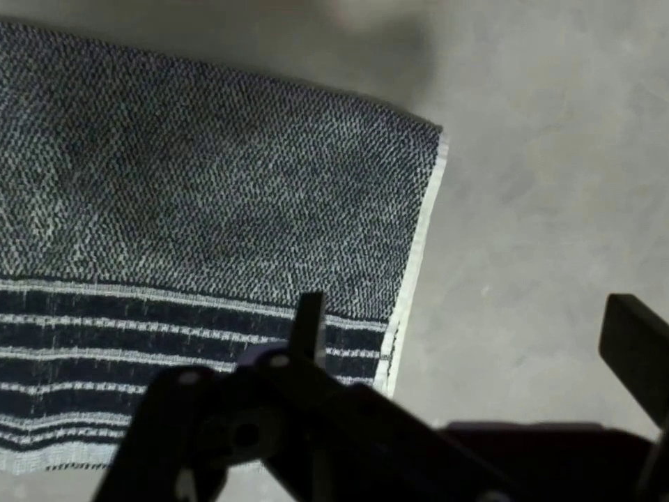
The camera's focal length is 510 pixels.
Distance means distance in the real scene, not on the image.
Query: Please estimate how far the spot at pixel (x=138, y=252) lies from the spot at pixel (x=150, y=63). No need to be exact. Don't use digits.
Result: Ten centimetres.
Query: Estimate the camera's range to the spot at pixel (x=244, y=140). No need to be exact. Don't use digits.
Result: Thirty centimetres.
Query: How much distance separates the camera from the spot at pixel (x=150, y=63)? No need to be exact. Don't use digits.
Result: Twenty-eight centimetres.
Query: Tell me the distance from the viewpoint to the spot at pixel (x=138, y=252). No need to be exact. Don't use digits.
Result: Thirty centimetres.
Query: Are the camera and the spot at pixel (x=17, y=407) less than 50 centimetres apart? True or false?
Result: True.
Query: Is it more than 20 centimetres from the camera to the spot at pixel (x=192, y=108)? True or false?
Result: True.
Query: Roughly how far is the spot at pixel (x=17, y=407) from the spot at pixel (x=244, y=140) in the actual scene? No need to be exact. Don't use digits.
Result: Nineteen centimetres.
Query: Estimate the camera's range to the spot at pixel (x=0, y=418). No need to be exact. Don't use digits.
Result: Thirty centimetres.
